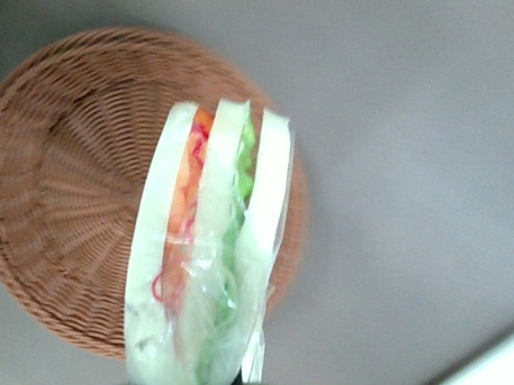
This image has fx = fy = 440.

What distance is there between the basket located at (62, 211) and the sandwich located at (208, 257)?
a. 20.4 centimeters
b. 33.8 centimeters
b
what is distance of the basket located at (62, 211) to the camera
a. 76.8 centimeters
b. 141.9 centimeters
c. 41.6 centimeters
c
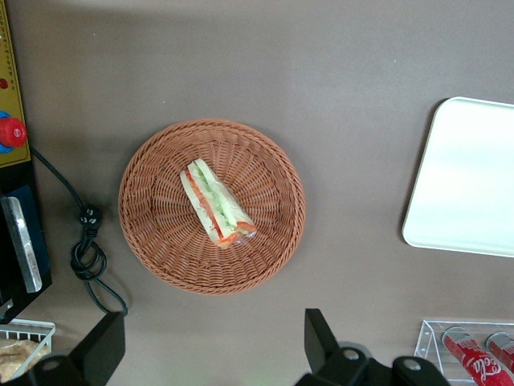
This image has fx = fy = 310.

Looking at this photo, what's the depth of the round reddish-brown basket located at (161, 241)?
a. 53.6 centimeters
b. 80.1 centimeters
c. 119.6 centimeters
a
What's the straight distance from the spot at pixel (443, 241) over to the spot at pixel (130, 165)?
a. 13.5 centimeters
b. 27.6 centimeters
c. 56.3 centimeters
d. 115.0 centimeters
c
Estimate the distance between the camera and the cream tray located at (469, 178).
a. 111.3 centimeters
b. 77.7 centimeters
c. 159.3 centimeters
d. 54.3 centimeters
d
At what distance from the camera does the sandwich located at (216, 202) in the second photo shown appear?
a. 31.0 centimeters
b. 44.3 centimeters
b
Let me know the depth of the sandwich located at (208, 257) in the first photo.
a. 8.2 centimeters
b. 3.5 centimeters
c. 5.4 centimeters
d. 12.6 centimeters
d
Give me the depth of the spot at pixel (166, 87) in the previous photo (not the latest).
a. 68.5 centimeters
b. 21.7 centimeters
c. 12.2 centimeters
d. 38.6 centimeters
d
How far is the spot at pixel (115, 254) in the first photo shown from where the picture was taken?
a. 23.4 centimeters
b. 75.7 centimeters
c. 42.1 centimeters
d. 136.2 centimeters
c
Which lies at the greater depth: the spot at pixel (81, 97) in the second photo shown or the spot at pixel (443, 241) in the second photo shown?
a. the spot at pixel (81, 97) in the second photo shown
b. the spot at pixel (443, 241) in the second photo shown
b
